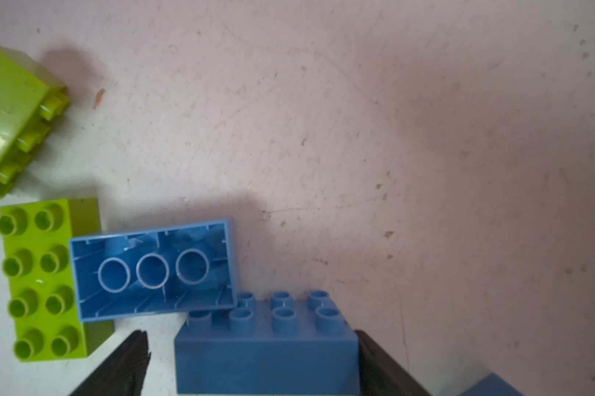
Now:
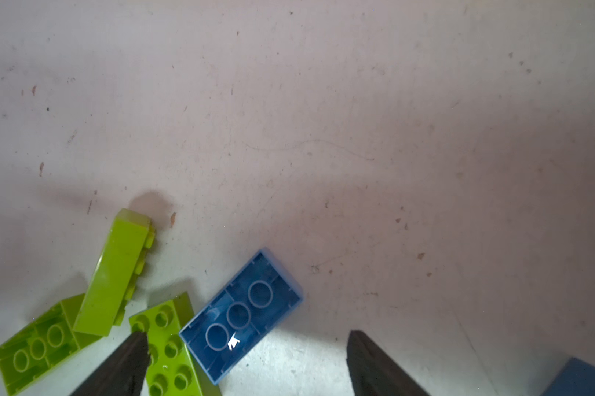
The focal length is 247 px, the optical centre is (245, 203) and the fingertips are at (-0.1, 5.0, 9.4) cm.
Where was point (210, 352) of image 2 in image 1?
[98, 287]
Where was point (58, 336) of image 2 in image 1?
out of view
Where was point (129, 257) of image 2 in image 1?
[8, 117]
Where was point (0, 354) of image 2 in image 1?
out of view
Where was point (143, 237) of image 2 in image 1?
[38, 96]
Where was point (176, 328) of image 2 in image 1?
[64, 236]
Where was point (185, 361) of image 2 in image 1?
[68, 281]
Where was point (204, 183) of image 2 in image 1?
[154, 61]
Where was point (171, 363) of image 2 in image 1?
[49, 280]
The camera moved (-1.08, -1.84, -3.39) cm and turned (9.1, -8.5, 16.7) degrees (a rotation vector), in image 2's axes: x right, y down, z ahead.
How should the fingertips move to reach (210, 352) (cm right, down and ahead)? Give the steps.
In image 1: (98, 287)
Lens distortion: small
With the camera's turn undone = (98, 287) rotated by (-9.1, 8.5, -16.7) degrees = (169, 361)
Shift in x = 169 - 210 = -41 px
Pixels from centre = 169 - 245 = -76 px
Depth = (focal length × move right - pixels from centre × move ahead) / shift = (247 × (-1.08) - (-76) × (-3.39)) / (-41) = (-266.76 - 257.64) / (-41) = -524.4 / (-41) = 12.8 cm
Right of the camera ≈ -1.8 cm
Down from the camera ≈ 7.2 cm
From the fingertips = (right, down, depth) - fingertips = (-1.8, 7.2, 12.8) - (-0.1, 5.0, 9.4) = (-1.7, 2.2, 3.4) cm
Between the fingers? no
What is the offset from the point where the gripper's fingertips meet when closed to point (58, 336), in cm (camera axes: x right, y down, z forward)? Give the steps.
In image 1: out of view, so can't triangulate
Depth by eye ≈ 15.9 cm
Right of the camera ≈ -12.0 cm
Down from the camera ≈ 8.1 cm
From the fingertips = (right, down, depth) - fingertips = (-12.0, 8.1, 15.9) - (-0.1, 5.0, 9.4) = (-11.9, 3.1, 6.5) cm
Between the fingers? no
